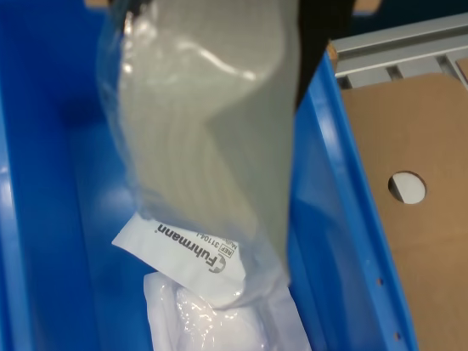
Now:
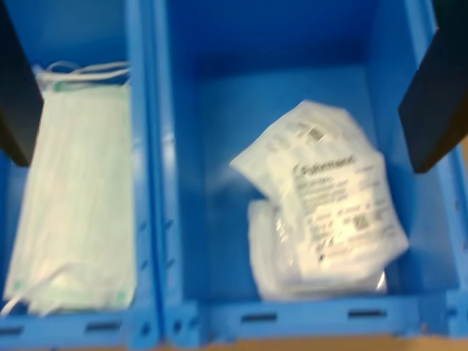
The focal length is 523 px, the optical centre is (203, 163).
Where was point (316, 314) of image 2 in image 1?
out of view
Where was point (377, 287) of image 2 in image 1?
out of view
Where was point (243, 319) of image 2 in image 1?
out of view
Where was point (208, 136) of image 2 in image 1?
[86, 200]
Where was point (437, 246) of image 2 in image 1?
[365, 327]
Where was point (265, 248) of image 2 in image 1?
[169, 334]
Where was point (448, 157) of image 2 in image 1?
[363, 222]
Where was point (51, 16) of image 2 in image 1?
out of view
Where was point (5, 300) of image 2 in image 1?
out of view
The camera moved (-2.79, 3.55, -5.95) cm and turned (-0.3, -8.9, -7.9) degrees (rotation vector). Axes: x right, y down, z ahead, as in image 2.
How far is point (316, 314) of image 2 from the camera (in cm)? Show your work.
Match in image 1: out of view, so can't triangulate
Depth by eye ≈ 29.6 cm
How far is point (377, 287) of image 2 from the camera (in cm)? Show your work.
Match in image 1: out of view, so can't triangulate
Depth by eye ≈ 33.7 cm
